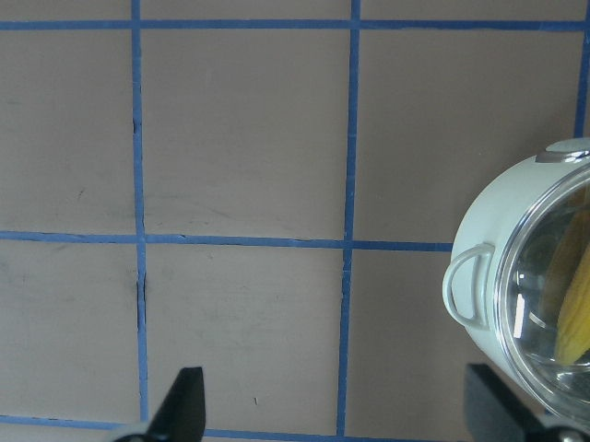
With respect to the TCP, which is closer, the lid at [541, 301] or the pot at [511, 312]?
Answer:
Go with the pot.
